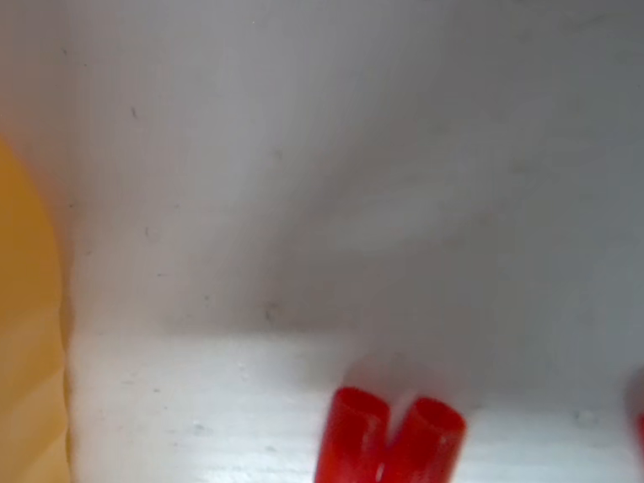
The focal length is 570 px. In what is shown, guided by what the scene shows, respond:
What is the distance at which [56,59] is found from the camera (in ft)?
0.399

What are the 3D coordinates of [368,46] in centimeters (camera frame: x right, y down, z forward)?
(0.7, -3.4, 11.6)

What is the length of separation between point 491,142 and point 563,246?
0.83 inches

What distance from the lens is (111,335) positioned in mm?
131

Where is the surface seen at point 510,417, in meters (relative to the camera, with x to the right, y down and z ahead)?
(0.034, 0.032, 0.124)

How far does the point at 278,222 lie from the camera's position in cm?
12.3

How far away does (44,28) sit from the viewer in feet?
0.396

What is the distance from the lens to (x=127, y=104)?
0.399 feet

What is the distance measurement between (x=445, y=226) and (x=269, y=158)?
36mm

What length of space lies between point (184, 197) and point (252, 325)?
31mm

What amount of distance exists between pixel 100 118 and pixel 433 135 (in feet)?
0.227

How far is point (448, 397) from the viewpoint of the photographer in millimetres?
125

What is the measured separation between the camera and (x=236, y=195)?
123 mm

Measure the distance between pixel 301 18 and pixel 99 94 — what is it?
46 millimetres

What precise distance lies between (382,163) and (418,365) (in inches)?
1.51

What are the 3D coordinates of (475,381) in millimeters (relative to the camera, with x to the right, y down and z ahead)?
(28, 26, 124)

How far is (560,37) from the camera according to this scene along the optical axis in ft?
0.370

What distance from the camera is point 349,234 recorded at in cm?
12.2
